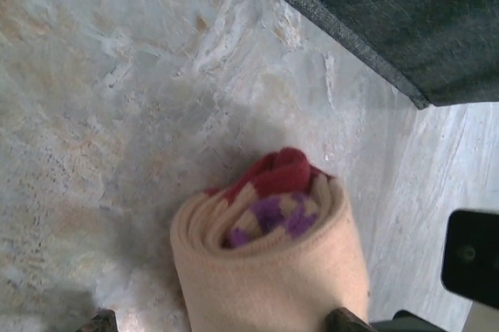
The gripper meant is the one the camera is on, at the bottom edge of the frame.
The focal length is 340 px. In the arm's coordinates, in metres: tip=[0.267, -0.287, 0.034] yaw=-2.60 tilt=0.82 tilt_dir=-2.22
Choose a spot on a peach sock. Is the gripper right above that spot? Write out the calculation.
Peach sock: at (268, 288)
Where the gripper would land: (223, 328)
Gap right in the picture ≈ 0.007 m
Gap up in the picture ≈ 0.013 m
Picture right, in the arm's axes = (cos(yaw), sin(yaw)) = (cos(-2.60), sin(-2.60)) = (-0.857, -0.516)
Picture up, in the arm's axes = (-sin(yaw), cos(yaw)) = (0.516, -0.857)
Move = gap right * picture right + gap up * picture up = 0.007 * (-0.857, -0.516) + 0.013 * (0.516, -0.857) = (0.001, -0.015) m
Goal = tip + move = (0.267, -0.287) + (0.001, -0.015) = (0.268, -0.302) m
Distance to move = sqrt(0.001^2 + (-0.015)^2) = 0.015 m
Lined up (within 0.02 m)? 0.015 < 0.02, so yes
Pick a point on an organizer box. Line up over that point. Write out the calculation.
Organizer box: at (403, 44)
Where the gripper would land: (223, 328)
Gap right in the picture ≈ 0.124 m
Gap up in the picture ≈ 0.096 m
Picture right, in the arm's axes = (cos(yaw), sin(yaw)) = (cos(-2.60), sin(-2.60)) = (-0.857, -0.516)
Picture up, in the arm's axes = (-sin(yaw), cos(yaw)) = (0.516, -0.857)
Move = gap right * picture right + gap up * picture up = 0.124 * (-0.857, -0.516) + 0.096 * (0.516, -0.857) = (-0.057, -0.146) m
Goal = tip + move = (0.267, -0.287) + (-0.057, -0.146) = (0.210, -0.433) m
Distance to move = sqrt((-0.057)^2 + (-0.146)^2) = 0.157 m
Lined up before the move (within 0.02 m)? 0.157 >= 0.02, so no
